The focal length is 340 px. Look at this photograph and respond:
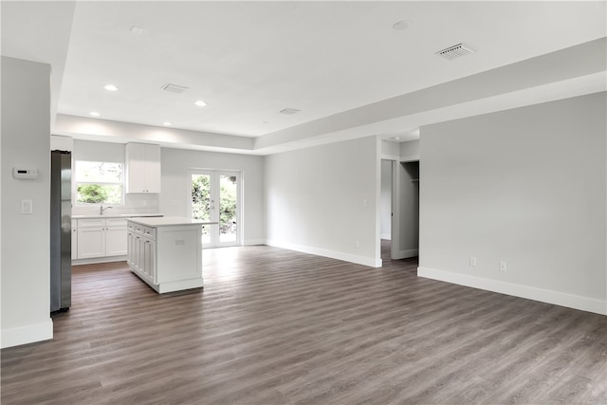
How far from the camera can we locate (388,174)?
10.9 m

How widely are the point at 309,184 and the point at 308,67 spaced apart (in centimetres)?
421

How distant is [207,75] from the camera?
4.14m

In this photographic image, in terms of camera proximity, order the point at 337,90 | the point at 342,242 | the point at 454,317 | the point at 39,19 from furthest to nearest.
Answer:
the point at 342,242, the point at 337,90, the point at 454,317, the point at 39,19

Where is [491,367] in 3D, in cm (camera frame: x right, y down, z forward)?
(141, 124, 258)

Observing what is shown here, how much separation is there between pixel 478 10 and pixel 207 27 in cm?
221

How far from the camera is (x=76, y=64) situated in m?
3.81

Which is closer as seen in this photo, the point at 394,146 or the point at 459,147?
the point at 459,147

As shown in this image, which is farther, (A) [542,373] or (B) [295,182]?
(B) [295,182]

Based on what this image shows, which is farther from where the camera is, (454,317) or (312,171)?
(312,171)

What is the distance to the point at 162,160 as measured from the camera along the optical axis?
8.00 meters

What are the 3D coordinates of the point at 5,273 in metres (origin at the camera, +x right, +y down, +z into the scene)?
(-2.53, 0.60, 2.91)

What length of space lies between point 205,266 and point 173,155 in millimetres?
3218

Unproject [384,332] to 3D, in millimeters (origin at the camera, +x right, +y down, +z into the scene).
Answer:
(764, 1224, 3238)

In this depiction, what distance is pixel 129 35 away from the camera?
10.2 feet

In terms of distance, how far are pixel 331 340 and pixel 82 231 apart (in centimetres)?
560

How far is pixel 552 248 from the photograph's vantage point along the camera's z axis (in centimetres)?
416

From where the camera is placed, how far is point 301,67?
388cm

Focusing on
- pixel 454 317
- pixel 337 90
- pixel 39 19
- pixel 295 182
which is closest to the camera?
pixel 39 19

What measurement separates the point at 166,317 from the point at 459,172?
4357mm

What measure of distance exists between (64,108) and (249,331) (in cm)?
505

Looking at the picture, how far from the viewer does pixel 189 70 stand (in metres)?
3.98

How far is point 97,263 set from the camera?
21.9 feet
